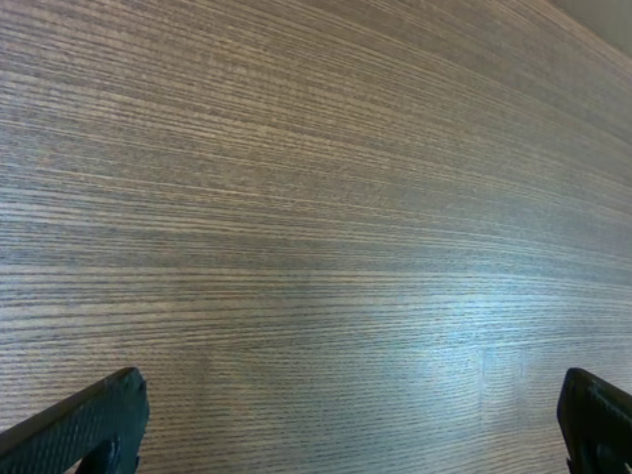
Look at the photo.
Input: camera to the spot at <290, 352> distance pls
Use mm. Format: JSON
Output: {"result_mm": 198}
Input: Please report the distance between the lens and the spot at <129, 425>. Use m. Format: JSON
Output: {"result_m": 0.092}
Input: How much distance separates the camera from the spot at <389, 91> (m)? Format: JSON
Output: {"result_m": 0.246}
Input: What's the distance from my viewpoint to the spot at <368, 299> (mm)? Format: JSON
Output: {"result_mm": 221}
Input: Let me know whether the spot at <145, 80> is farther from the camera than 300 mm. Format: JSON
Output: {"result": false}
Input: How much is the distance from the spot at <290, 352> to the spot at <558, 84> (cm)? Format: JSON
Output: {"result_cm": 30.4}
